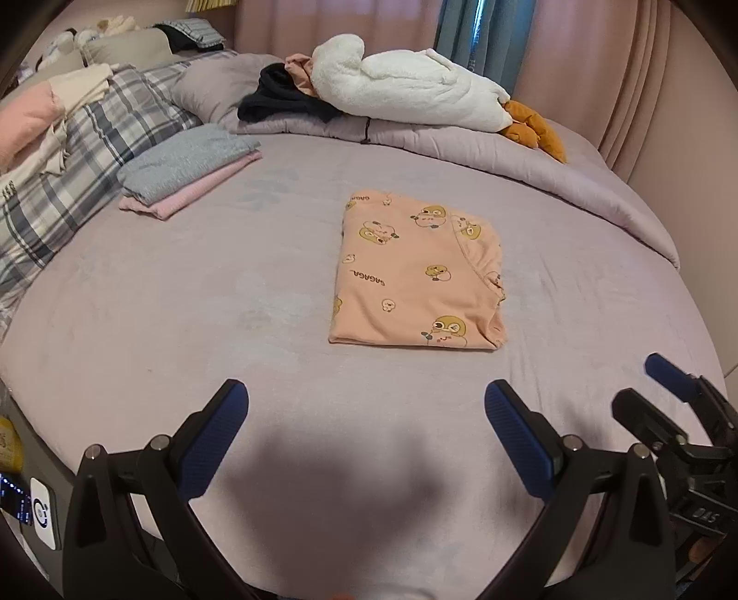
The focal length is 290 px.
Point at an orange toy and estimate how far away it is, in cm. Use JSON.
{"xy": [535, 129], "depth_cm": 61.6}
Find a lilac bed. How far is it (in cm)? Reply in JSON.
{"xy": [185, 300], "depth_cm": 25.2}
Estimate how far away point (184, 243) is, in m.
0.306
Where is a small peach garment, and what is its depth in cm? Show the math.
Position in the image: (418, 273)
Endpoints: (337, 265), (501, 277)
Apparent size = √((501 - 337)² + (277 - 265)²) = 164 px
Actual size ≈ 16.3 cm
Distance from the camera = focal length · actual size / apparent size = 290 · 16.3 / 164 = 28.8 cm
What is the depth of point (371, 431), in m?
0.199
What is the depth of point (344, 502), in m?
0.163
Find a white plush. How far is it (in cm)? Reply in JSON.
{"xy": [406, 88], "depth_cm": 44.6}
